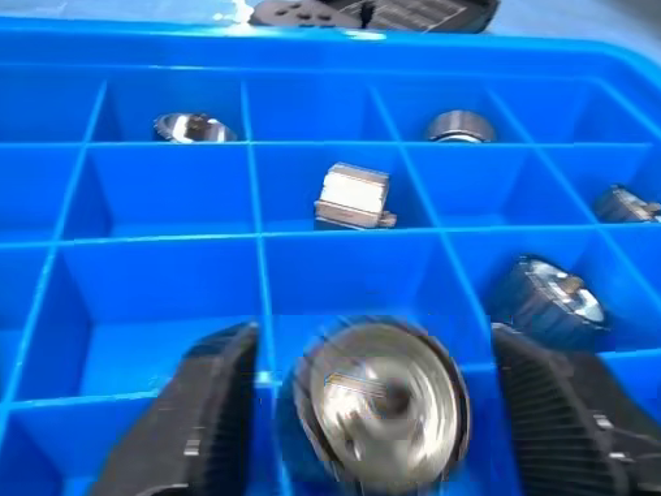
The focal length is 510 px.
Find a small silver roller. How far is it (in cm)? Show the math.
Pixel: (458, 125)
Edge pixels: (430, 125), (492, 127)
Size in pixels = sqrt((492 - 430)**2 + (127 - 125)**2) = 62 px
True size ~ 2.5 cm
Depth = focal length * true size / size in pixels = 510 * 2.5 / 62 = 20.6 cm
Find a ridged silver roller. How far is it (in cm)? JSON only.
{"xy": [539, 300], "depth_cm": 15.2}
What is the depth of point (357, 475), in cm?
9.3
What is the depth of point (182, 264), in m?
0.15
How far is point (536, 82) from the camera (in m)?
0.23
